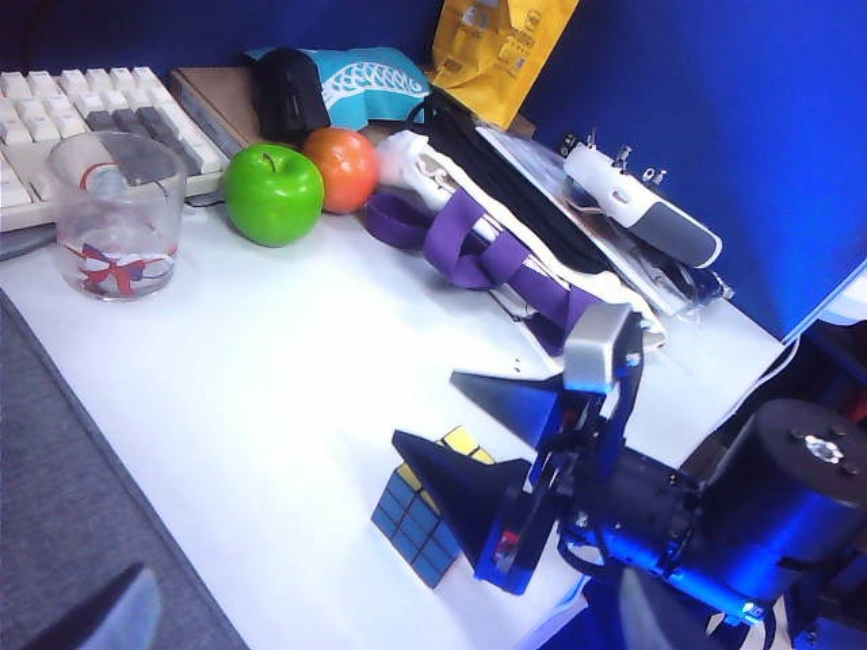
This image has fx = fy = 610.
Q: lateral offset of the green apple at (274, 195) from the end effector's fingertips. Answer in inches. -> Roughly 5.0 inches to the left for the green apple at (274, 195).
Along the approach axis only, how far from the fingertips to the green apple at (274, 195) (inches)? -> 15.9 inches or so.
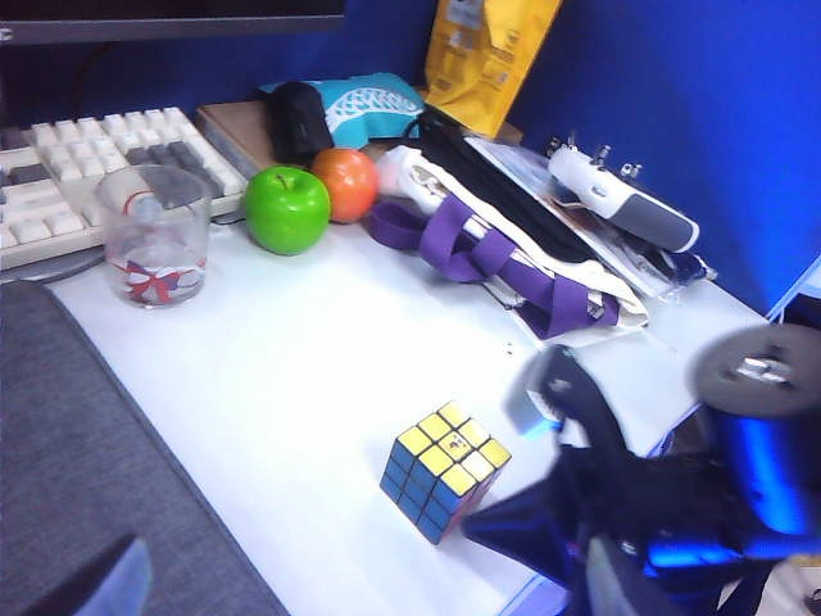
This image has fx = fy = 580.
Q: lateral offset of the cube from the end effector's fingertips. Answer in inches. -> Roughly 0.8 inches to the right for the cube.
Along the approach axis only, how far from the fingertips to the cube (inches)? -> 8.0 inches or so.
